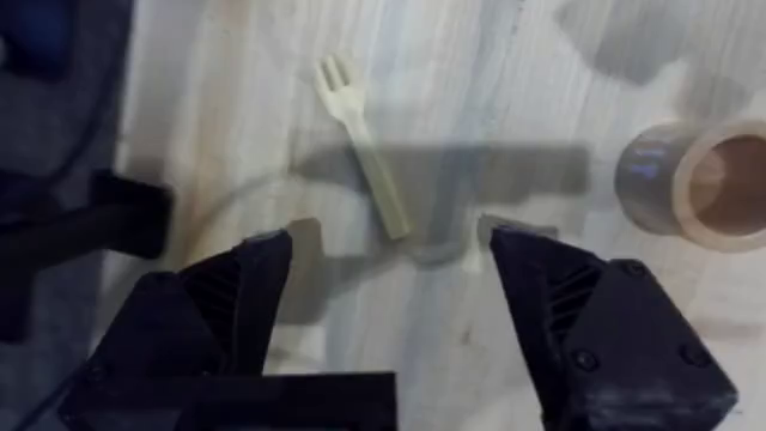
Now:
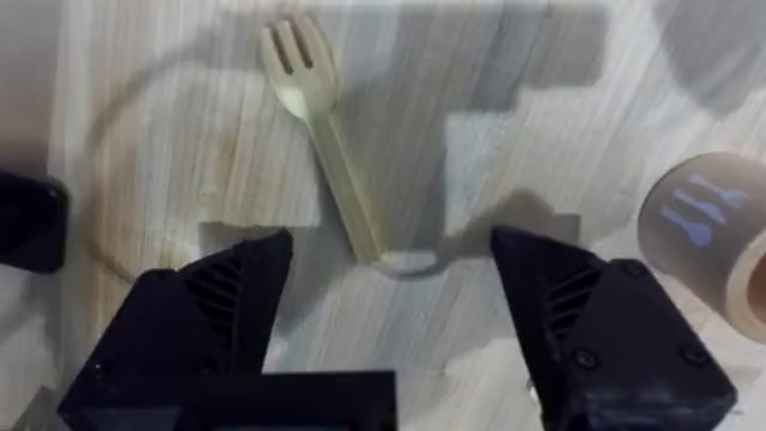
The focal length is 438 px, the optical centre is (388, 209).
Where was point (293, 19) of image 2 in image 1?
[336, 54]
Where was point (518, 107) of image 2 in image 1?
[503, 101]
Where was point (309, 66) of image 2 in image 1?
[347, 84]
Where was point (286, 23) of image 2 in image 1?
[331, 57]
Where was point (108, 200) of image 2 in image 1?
[202, 198]
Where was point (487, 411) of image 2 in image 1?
[516, 381]
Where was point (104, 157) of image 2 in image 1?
[202, 164]
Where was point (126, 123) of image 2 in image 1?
[219, 138]
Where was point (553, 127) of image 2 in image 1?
[532, 114]
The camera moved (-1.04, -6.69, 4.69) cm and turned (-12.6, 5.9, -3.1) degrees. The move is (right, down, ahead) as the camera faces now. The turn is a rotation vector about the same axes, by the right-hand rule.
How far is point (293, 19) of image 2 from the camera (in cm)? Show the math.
Same point in image 1: (336, 54)
Lens distortion: small
Without the rotation = (336, 54) rotated by (12.6, -5.9, 3.1) degrees = (293, -74)
Shift in y = -74 − 19 = -93 px
Pixels from centre = -74 − 209 = -283 px
Depth = (focal length × move down − pixels from centre × move ahead) ÷ shift = (438 × (-6.69) − (-283) × 4.69) ÷ (-93) = (-2930.22 − (-1327.27)) ÷ (-93) = -1602.95 ÷ (-93) = 17.2 cm
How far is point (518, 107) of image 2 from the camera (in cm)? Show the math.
Same point in image 1: (503, 101)
Lens distortion: small
Without the rotation = (503, 101) rotated by (12.6, -5.9, 3.1) degrees = (472, 1)
Shift in y = 1 − 107 = -106 px
Pixels from centre = 1 − 209 = -208 px
Depth = (focal length × move down − pixels from centre × move ahead) ÷ shift = (438 × (-6.69) − (-208) × 4.69) ÷ (-106) = (-2930.22 − (-975.52)) ÷ (-106) = -1954.7 ÷ (-106) = 18.4 cm
